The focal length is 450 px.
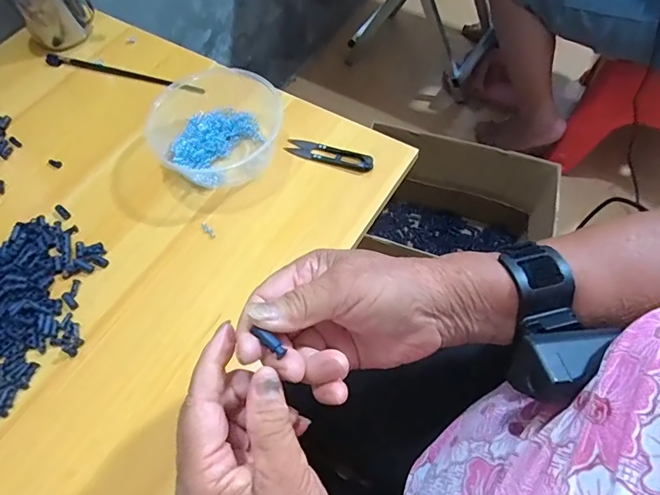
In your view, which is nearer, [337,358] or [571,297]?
[337,358]

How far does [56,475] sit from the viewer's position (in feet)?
1.184

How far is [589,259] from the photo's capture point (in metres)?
0.269

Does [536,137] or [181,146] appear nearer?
[181,146]

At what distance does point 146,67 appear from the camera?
0.643 m

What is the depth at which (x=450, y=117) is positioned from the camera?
1188 mm

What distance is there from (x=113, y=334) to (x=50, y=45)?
17.44 inches

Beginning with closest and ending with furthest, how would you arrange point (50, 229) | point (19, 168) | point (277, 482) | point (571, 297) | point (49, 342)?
1. point (277, 482)
2. point (571, 297)
3. point (49, 342)
4. point (50, 229)
5. point (19, 168)

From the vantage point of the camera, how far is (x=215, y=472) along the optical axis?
21.6 cm

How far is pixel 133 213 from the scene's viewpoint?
1.567 ft

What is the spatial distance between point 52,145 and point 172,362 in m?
0.317

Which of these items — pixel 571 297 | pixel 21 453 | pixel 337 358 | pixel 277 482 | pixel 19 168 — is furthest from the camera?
pixel 19 168

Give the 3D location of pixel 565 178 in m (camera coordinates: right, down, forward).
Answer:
(0.563, -0.166, 1.068)

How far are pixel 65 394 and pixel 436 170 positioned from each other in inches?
29.31

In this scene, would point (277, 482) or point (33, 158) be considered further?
point (33, 158)

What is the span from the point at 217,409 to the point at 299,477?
53 mm

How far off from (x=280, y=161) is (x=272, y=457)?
1.153 ft

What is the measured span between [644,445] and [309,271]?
0.594ft

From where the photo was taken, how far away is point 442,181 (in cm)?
92.6

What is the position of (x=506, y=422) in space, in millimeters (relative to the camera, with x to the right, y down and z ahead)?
(117, 116, 295)

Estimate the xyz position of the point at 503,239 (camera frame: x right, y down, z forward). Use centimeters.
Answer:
(37.8, -1.8, 97.2)

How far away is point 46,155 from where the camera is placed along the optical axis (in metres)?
0.525

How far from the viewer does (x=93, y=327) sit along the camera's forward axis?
0.417m
